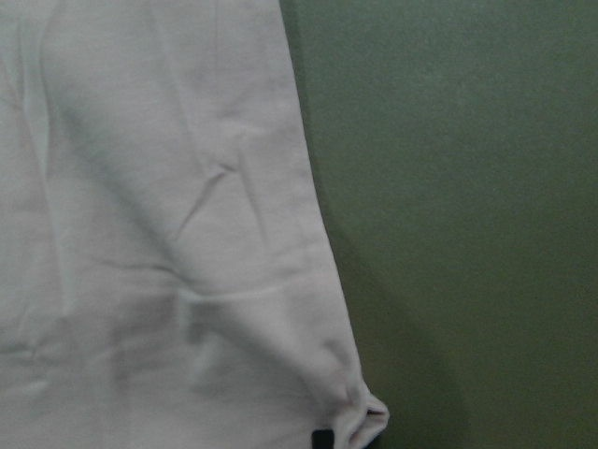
Measured from the camera, the point at (x=469, y=433) is 148 millimetres away.
The camera sees the point at (x=299, y=103) at a depth of 158 millimetres.
Looking through the camera, the point at (x=370, y=380) is about 154 millimetres away.
The vector from the point at (x=299, y=103) to the point at (x=150, y=283) has a length of 88 millimetres.
The depth of the point at (x=43, y=216) is 174 millimetres.
The distance between the lens and the point at (x=316, y=191) is 157 millimetres.
